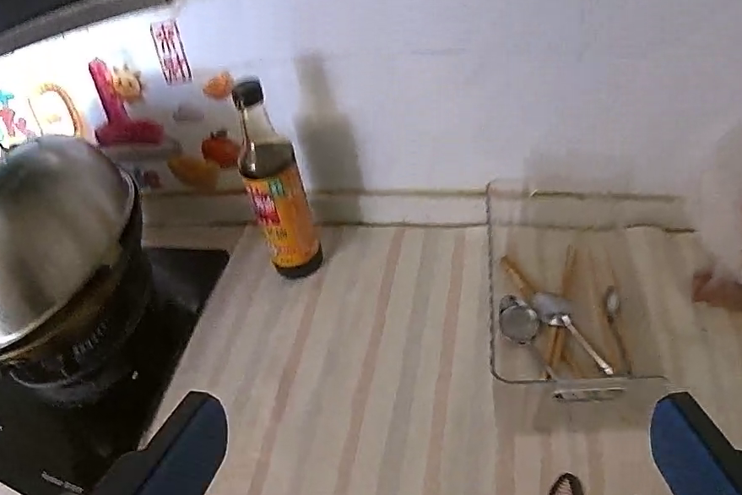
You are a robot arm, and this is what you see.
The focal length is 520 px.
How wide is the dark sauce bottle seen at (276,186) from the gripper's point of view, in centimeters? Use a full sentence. The breadth of the dark sauce bottle seen at (276,186) is about 6.2 centimeters.
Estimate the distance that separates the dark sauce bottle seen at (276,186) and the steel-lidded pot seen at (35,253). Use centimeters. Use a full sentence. From the dark sauce bottle seen at (276,186) to the steel-lidded pot seen at (35,253) it is 26.5 centimeters.
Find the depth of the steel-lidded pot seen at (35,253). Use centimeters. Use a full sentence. The camera sees the steel-lidded pot seen at (35,253) at a depth of 39.0 centimeters.
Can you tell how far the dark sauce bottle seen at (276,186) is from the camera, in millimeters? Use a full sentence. The depth of the dark sauce bottle seen at (276,186) is 522 millimeters.
